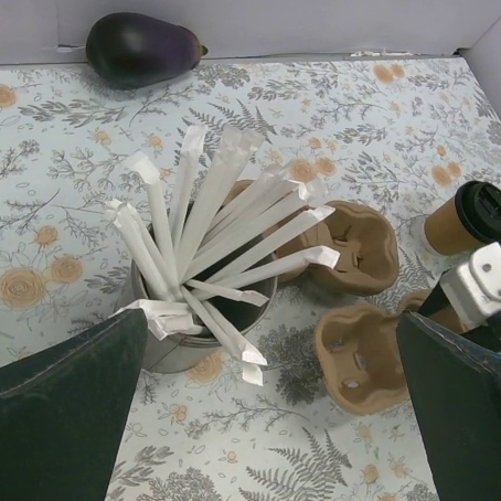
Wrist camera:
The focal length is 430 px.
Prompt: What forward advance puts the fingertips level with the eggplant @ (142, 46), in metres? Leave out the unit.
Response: 0.399

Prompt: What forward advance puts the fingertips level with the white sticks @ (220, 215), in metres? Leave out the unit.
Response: 0.160

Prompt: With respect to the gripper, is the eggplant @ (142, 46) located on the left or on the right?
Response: left

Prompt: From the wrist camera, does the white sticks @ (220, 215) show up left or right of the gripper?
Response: left

